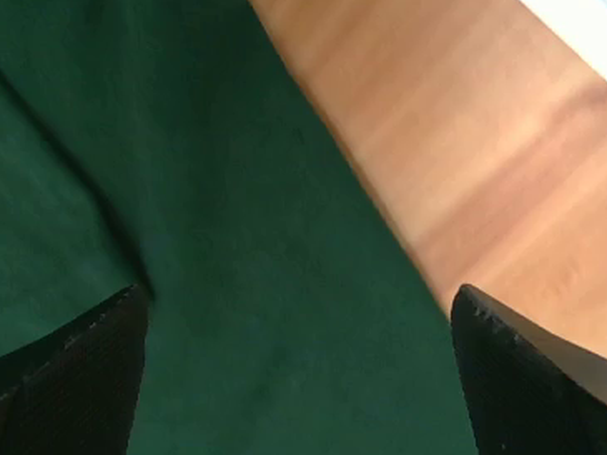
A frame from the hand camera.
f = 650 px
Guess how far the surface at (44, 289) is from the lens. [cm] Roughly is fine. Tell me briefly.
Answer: About 22 centimetres from the camera.
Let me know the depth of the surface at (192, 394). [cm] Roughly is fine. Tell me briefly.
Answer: That's 24 centimetres.
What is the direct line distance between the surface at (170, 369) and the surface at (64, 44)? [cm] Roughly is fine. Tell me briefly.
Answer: Just about 12 centimetres.
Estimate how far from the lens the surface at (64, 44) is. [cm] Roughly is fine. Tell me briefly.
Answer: Approximately 19 centimetres.
